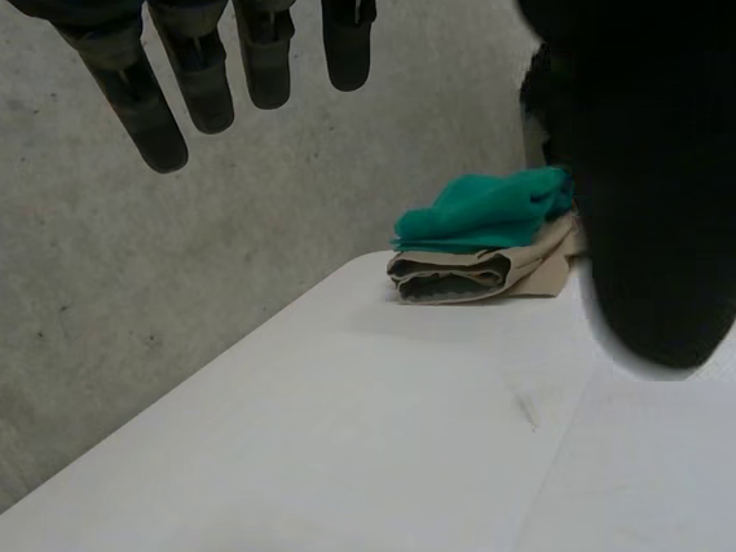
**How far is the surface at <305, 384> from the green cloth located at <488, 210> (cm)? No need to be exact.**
Roughly 28 cm.

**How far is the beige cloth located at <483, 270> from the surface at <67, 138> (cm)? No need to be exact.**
Roughly 53 cm.

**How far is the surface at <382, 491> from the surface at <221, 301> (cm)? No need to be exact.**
Roughly 49 cm.

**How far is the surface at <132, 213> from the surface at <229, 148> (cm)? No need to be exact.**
Roughly 20 cm.

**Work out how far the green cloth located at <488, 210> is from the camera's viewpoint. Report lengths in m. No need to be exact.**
Around 0.57 m.

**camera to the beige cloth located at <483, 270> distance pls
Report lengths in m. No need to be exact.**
The depth is 0.58 m.

